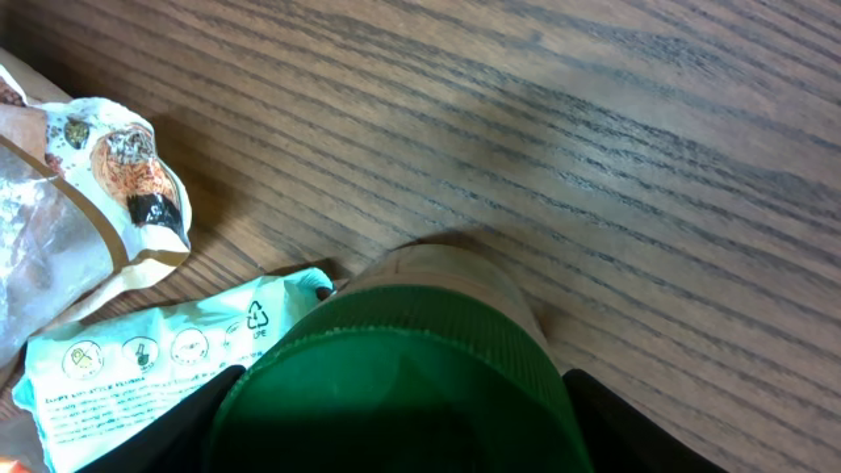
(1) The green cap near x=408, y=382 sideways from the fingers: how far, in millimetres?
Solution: 1 mm left
